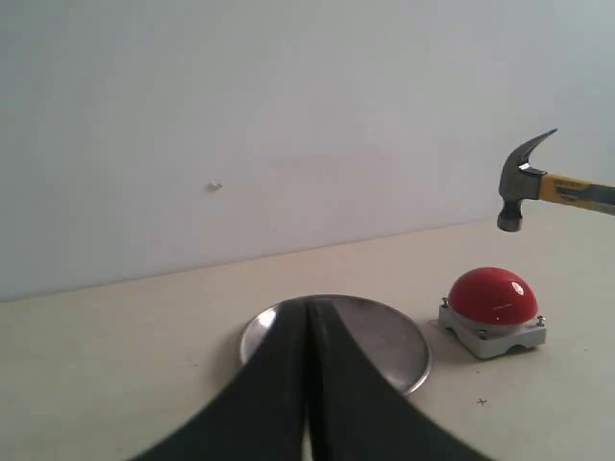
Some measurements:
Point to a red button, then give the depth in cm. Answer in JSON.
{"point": [494, 297], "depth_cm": 49.6}
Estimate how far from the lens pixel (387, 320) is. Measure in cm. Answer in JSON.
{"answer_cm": 55.5}
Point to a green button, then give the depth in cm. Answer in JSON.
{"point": null, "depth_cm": null}
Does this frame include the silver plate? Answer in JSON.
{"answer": true}
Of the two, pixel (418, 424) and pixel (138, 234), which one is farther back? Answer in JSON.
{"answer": "pixel (138, 234)"}
